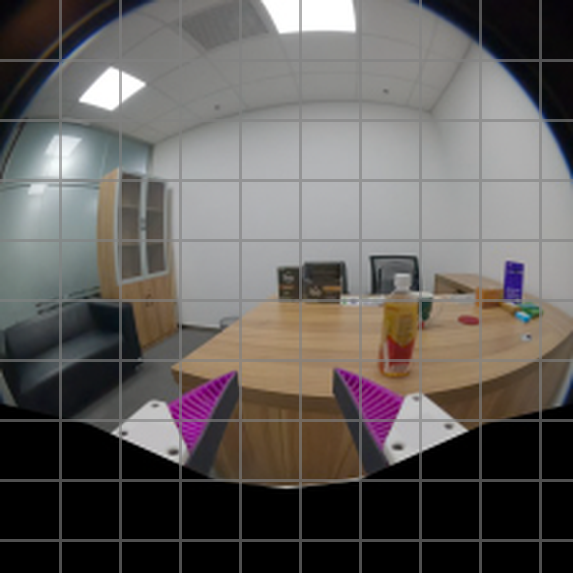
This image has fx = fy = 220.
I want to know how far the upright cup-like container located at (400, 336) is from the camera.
0.32 m
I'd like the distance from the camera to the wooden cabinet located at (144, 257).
1.89 m
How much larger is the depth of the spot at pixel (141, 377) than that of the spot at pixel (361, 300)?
0.48 m
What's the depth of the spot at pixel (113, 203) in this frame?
1.41 m
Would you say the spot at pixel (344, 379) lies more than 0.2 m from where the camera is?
Nope
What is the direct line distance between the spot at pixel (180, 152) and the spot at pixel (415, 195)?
2.64 m
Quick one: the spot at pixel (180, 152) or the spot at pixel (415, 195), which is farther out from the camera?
The spot at pixel (180, 152)
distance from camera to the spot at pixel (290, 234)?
2.06 m
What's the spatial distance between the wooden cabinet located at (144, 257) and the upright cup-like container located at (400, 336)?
2.28 m
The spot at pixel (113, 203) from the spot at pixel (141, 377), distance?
1.51 m
